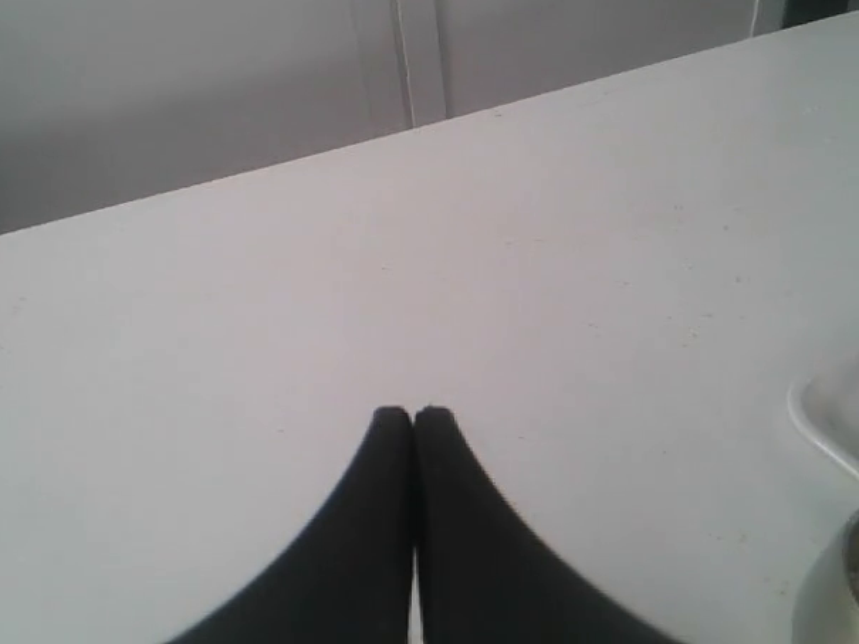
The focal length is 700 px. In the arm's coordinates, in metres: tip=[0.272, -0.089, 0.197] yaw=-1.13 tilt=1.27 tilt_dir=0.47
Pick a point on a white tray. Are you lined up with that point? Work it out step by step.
White tray: at (822, 402)
Where the gripper would land if lowered vertically: below the image
Gap right in the image ≈ 0.194 m
Gap up in the image ≈ 0.167 m
Image right, in the arm's axes = (cos(yaw), sin(yaw)) = (cos(-1.13), sin(-1.13)) = (0.427, -0.904)
Image up, in the arm's axes = (-sin(yaw), cos(yaw)) = (0.904, 0.427)
Move = gap right × image right + gap up × image up = 0.194 × (0.427, -0.904) + 0.167 × (0.904, 0.427) = (0.234, -0.104) m
Goal = tip + move = (0.272, -0.089) + (0.234, -0.104) = (0.506, -0.193) m
Distance to move = √(0.234² + (-0.104)²) = 0.256 m
Lined up (within 0.02 m)? 0.256 ≥ 0.02, so no
